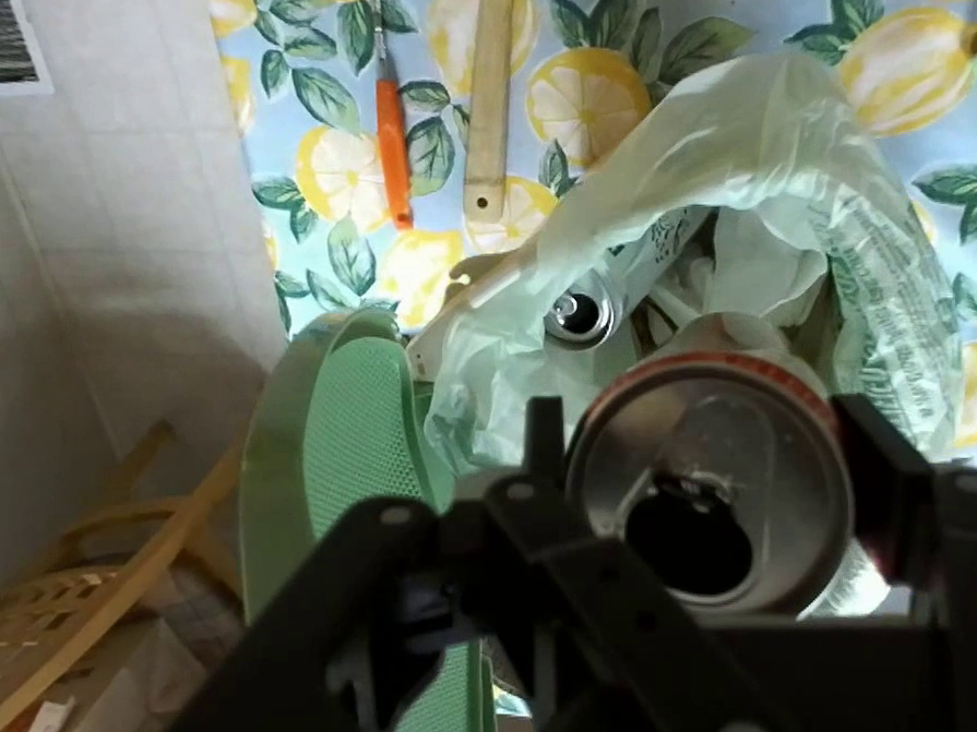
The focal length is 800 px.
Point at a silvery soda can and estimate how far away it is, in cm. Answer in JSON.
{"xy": [707, 479], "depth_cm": 15.1}
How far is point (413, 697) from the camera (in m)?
0.114
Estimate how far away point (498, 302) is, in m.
0.320
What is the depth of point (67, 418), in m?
1.729
